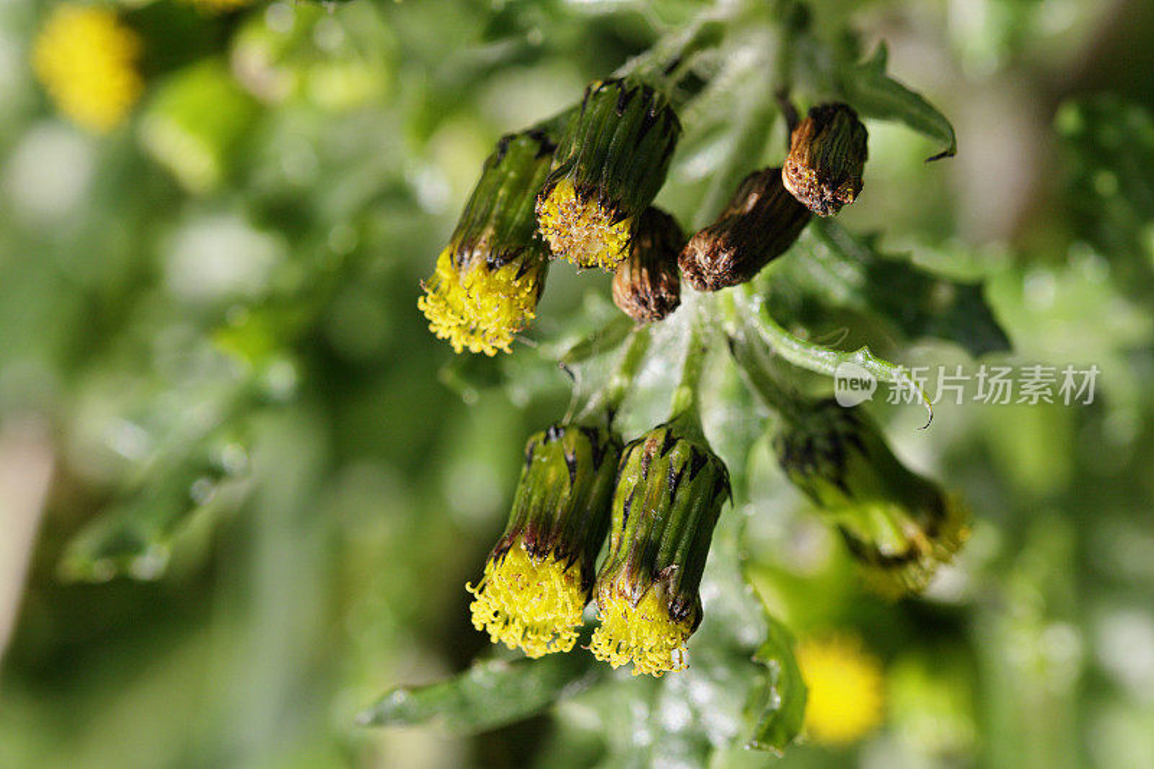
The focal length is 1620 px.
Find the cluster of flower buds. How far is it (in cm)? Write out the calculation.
Pixel: (618, 221)
Edges: (427, 282), (864, 152)
Apparent size = √((864 - 427)² + (282 - 152)²) = 456 px
Actual size ≈ 1.8 cm
Depth = focal length × actual size / apparent size = 1620 × 1.8 / 456 = 6.4 cm
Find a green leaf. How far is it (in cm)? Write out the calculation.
Pixel: (485, 693)
Edges: (358, 719), (597, 670)
Apparent size = √((597 - 358)² + (719 - 670)²) = 244 px
Actual size ≈ 1.1 cm
Depth = focal length × actual size / apparent size = 1620 × 1.1 / 244 = 7.3 cm
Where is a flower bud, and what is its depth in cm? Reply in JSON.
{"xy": [657, 548], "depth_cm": 6.2}
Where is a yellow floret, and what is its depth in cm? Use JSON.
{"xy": [481, 303], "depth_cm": 6.4}
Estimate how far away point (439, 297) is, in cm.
6.5
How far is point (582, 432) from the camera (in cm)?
6.5
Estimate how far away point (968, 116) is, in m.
0.11
